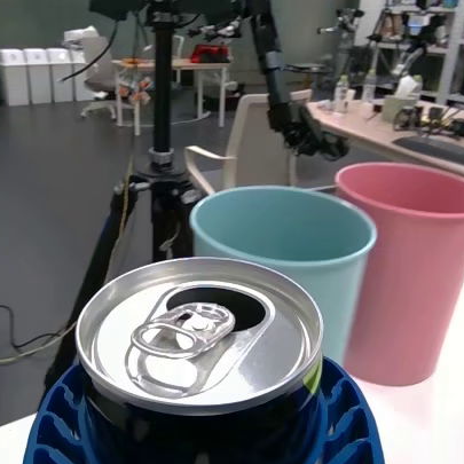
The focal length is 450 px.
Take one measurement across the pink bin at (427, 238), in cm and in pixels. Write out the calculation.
Actual size ≈ 26.4 cm
Edges: (410, 165), (410, 384)
Size in the image = 384 − 165 = 219 px
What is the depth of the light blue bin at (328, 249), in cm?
43.9
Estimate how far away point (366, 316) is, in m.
0.495
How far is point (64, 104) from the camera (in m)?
6.316
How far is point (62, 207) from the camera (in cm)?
306.0
